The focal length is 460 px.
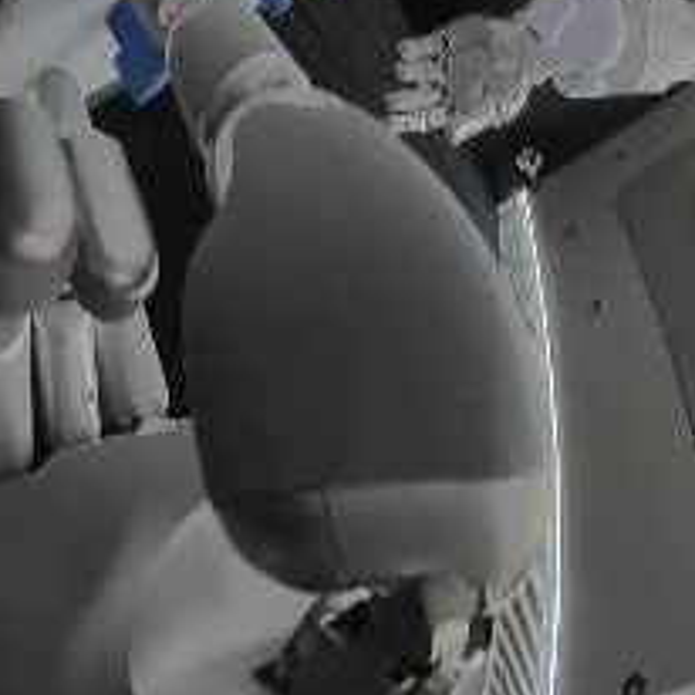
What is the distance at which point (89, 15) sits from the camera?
99mm

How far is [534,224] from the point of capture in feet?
10.026

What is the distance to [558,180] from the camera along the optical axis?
3218 millimetres

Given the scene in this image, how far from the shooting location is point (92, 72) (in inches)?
5.70

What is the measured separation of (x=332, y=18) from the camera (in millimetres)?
1600

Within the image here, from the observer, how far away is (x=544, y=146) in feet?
10.545

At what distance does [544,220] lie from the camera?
302.4 cm
